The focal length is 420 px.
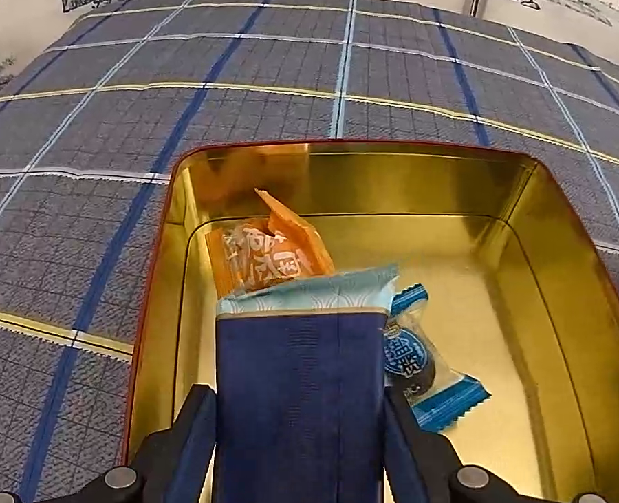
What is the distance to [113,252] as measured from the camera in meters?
0.202

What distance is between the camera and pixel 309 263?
159 millimetres

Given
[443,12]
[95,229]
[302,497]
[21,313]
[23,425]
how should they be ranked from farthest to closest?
[443,12] > [95,229] > [21,313] > [23,425] > [302,497]

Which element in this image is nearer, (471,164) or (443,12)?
(471,164)

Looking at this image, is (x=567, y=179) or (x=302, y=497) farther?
(x=567, y=179)

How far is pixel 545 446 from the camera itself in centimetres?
14.7

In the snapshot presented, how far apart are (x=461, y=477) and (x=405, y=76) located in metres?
0.329

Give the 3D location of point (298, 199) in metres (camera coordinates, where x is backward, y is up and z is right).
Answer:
(-0.206, 0.025, -0.005)

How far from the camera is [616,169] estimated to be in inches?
10.97

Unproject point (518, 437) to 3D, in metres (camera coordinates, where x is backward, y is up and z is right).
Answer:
(-0.150, -0.076, 0.089)

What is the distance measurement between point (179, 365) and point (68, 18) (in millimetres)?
736

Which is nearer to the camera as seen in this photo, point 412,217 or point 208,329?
point 208,329

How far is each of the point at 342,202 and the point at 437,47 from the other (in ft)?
0.910

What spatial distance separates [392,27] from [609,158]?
0.850ft

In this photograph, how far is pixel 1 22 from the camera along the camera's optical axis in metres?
0.559

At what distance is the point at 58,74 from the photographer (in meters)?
0.345

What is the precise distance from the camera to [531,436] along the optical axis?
150mm

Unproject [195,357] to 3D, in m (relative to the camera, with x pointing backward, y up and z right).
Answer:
(-0.168, -0.044, -0.047)

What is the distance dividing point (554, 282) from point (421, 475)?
0.146m

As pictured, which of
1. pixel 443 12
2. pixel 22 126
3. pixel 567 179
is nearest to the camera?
pixel 567 179

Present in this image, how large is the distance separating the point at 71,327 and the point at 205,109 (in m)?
0.182

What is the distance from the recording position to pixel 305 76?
1.058 ft

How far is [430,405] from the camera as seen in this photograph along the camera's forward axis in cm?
13.9
